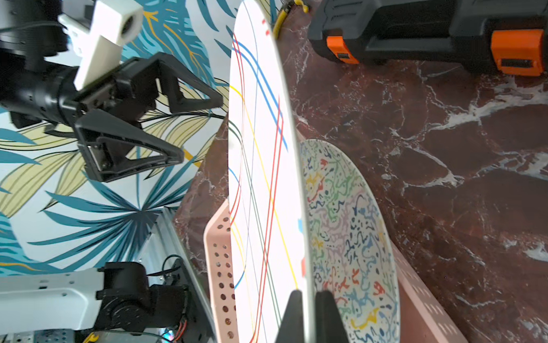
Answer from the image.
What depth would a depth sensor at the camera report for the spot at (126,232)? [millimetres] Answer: 781 mm
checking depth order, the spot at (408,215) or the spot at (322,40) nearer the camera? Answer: the spot at (408,215)
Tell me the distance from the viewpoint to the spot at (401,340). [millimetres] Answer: 203 mm
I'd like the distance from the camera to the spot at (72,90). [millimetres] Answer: 283 mm
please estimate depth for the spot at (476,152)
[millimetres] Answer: 253 mm
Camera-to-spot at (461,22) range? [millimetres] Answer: 226 mm
